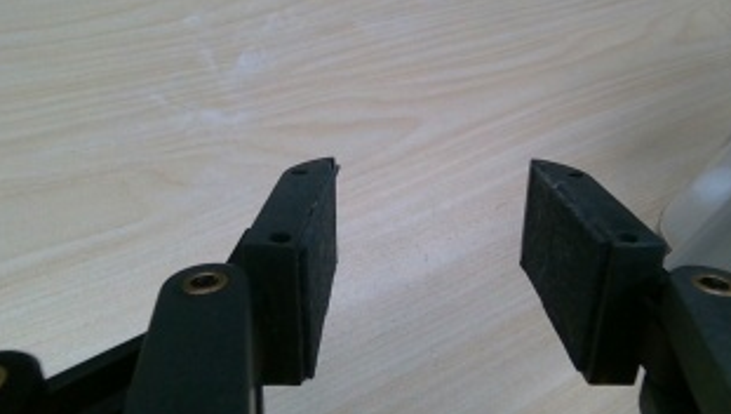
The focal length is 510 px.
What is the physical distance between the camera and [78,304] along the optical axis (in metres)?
0.175

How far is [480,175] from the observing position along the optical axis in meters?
0.228

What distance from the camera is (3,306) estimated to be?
0.568ft

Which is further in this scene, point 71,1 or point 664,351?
point 71,1

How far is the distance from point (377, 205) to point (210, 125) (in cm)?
8.4

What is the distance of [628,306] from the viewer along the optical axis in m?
0.079

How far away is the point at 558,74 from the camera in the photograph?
0.283 m

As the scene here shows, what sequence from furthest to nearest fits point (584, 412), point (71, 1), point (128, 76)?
point (71, 1) > point (128, 76) > point (584, 412)

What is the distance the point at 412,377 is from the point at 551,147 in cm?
13.7

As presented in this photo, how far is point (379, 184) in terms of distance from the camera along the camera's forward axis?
21.9 centimetres

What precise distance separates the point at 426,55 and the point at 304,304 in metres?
0.226

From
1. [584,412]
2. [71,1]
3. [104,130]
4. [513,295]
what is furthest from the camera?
[71,1]

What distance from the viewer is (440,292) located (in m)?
0.189

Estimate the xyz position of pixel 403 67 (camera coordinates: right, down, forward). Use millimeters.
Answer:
(21, -75, 271)

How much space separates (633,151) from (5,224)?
0.895 feet

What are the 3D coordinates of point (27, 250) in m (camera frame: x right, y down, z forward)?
(-0.118, 0.015, 0.186)

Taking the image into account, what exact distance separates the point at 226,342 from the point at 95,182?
0.559ft

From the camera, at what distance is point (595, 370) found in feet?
0.277

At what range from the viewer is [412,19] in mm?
301

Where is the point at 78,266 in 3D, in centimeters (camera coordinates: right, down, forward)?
(-9.9, 2.1, 18.4)

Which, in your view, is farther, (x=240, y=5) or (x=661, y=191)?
(x=240, y=5)

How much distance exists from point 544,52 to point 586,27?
5.0cm

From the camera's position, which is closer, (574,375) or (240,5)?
(574,375)
